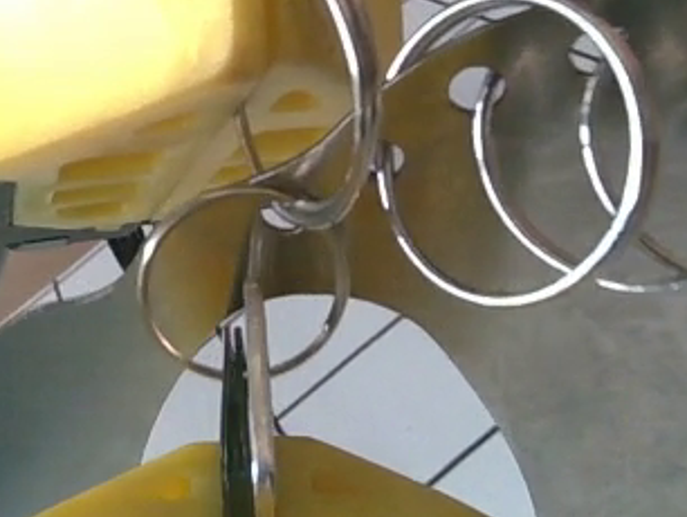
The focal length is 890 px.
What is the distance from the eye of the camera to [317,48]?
0.232 ft

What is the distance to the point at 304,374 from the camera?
528 mm

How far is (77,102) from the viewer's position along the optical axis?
0.075 meters

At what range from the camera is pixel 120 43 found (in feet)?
0.235

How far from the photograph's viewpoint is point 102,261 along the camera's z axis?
733mm

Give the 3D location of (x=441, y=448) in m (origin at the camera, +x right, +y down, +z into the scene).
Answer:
(0.045, 0.091, 0.449)

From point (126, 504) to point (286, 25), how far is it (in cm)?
4.3

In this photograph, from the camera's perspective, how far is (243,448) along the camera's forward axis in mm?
82

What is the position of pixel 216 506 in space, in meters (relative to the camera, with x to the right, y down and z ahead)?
(-0.011, 0.021, 0.078)

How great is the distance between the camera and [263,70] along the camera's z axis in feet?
0.227

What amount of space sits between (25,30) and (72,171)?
1.6 cm

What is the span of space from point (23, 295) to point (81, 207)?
0.719 metres

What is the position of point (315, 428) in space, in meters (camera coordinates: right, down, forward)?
(-0.017, 0.091, 0.496)

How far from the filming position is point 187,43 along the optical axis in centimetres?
6.9

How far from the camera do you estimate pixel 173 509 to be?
0.254 ft
